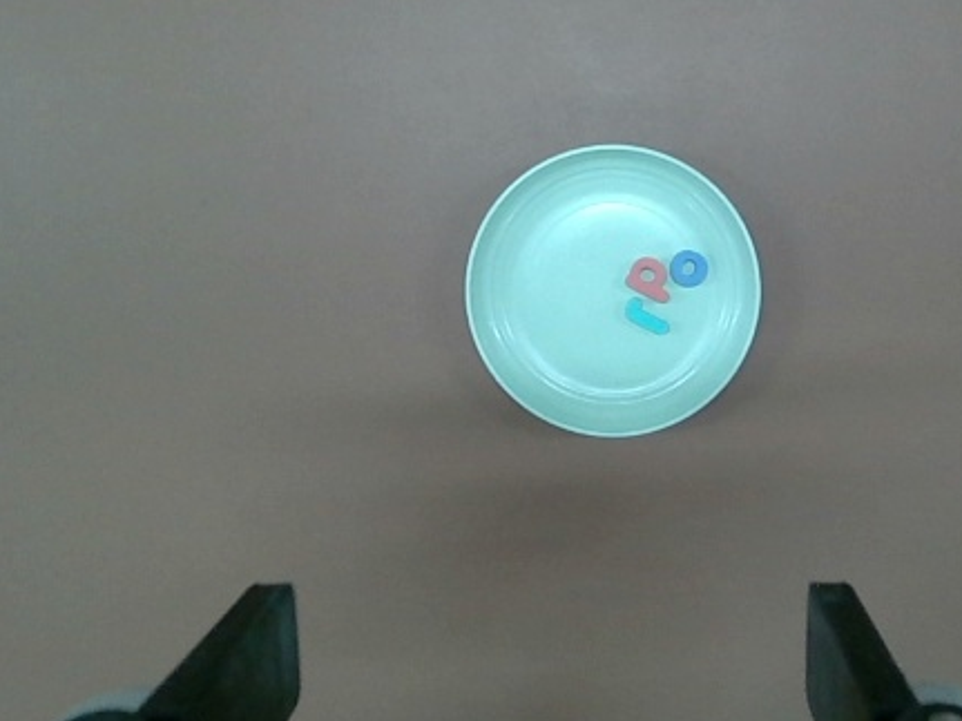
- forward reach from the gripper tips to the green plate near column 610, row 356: 43.9 centimeters.
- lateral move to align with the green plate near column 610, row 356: Right by 1.0 centimeters.
